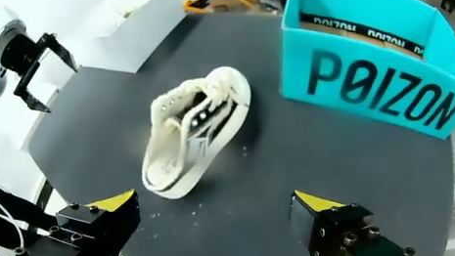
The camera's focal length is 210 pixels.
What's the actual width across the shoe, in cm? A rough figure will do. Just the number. 13
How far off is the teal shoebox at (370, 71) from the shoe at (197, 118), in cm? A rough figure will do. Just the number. 27
